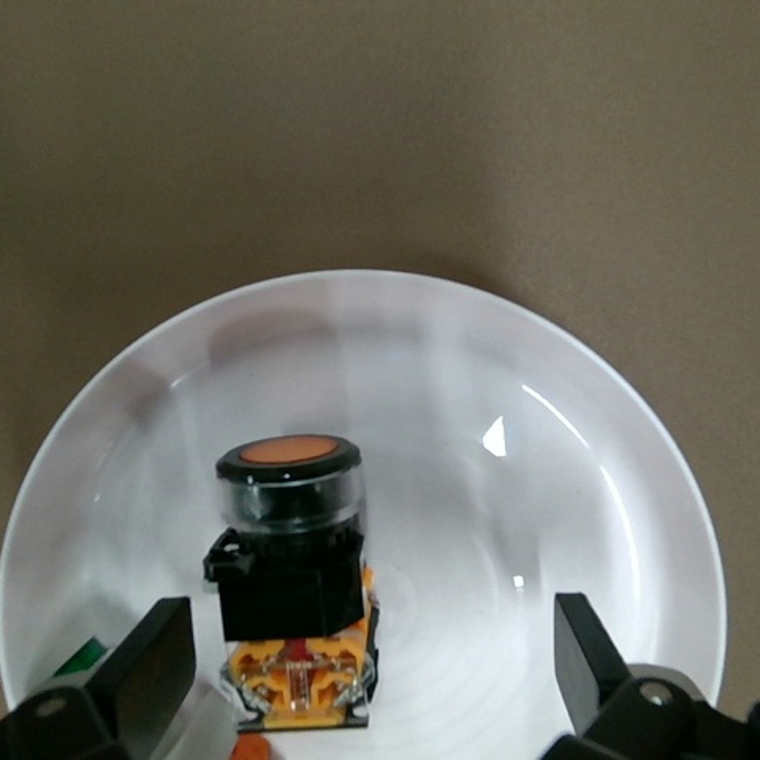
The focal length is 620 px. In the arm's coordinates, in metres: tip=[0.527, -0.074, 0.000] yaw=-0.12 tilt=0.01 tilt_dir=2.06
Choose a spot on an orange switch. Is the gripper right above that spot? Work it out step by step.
Orange switch: pixel (288, 594)
Going straight down, the gripper lands at: (373, 605)
Gap right in the image ≈ -0.018 m
Gap up in the image ≈ 0.014 m
Image right, in the arm's axes = (cos(yaw), sin(yaw)) = (cos(-0.12), sin(-0.12)) = (0.993, -0.120)
Image up, in the arm's axes = (-sin(yaw), cos(yaw)) = (0.120, 0.993)
Move = gap right × image right + gap up × image up = -0.018 × (0.993, -0.120) + 0.014 × (0.120, 0.993) = (-0.016, 0.016) m
New position = tip + move = (0.527, -0.074) + (-0.016, 0.016) = (0.511, -0.058) m
Distance to move = √((-0.016)² + 0.016²) = 0.023 m
Lined up (within 0.02 m)? 0.023 ≥ 0.02, so no
